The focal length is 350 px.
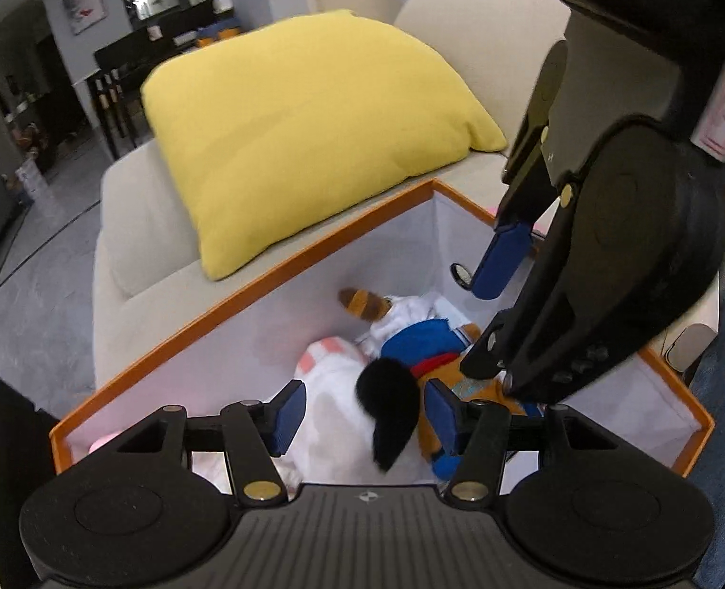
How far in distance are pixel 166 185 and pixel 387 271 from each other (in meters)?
0.373

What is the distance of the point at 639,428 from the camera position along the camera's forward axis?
0.149 meters

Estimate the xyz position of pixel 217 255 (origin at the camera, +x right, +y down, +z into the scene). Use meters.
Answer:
(-0.156, -0.042, 0.352)

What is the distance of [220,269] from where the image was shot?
358 millimetres

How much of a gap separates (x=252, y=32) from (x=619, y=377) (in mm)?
610

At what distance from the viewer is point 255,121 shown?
1.153ft

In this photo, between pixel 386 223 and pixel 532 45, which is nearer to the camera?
pixel 386 223

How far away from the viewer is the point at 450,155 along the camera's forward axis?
438 millimetres

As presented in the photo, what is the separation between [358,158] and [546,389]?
0.340m

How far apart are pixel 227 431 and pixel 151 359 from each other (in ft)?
0.387

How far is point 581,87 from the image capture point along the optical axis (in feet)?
0.255

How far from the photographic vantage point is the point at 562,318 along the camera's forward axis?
8.8 centimetres

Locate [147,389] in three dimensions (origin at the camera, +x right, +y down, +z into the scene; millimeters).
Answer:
(-125, 54, 171)

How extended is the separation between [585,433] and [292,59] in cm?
48.6

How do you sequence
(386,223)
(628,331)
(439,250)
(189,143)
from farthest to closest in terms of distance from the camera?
1. (189,143)
2. (439,250)
3. (386,223)
4. (628,331)

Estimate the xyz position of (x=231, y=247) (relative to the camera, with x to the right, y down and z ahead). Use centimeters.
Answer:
(-13.8, -5.0, 35.1)

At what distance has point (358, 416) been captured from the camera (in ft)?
0.592

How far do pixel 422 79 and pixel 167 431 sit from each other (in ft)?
1.609

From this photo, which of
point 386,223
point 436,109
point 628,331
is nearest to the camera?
point 628,331

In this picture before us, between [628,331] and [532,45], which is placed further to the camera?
[532,45]

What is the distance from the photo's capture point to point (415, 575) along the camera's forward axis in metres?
0.039

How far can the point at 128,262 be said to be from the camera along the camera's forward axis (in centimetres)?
41.2
